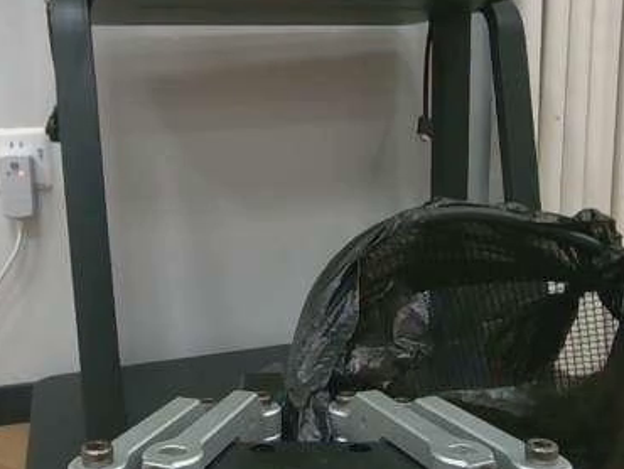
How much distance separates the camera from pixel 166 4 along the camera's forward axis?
2.354 ft

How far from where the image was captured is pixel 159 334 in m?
1.009

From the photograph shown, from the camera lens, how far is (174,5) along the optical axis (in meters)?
0.732

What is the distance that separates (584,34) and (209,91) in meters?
0.542

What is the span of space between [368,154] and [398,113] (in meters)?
0.080

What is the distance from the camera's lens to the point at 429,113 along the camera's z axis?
0.980 metres

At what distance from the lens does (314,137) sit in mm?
1029

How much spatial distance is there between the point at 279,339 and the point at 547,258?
81.5cm

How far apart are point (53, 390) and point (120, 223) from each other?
0.252 m

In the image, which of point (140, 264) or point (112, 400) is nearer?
point (112, 400)

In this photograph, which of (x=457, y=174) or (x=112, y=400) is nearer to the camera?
(x=112, y=400)

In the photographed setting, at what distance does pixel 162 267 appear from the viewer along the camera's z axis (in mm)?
993

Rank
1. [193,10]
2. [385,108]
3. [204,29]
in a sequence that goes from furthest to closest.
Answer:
[385,108] > [204,29] > [193,10]

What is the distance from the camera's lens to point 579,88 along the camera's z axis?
0.984 meters

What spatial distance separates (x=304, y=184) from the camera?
3.408 feet

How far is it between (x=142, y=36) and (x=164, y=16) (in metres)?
0.141

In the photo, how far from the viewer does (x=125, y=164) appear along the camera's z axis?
948mm

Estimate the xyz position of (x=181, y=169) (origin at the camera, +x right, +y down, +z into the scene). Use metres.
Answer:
(-0.195, -0.096, 0.974)

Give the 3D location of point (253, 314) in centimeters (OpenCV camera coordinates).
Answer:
(-9.4, 12.7, 105.2)

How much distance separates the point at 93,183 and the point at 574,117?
2.274 ft

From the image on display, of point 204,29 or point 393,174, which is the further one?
point 393,174

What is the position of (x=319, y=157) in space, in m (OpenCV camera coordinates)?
(0.009, -0.119, 1.038)

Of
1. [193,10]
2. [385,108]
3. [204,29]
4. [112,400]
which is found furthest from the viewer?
[385,108]
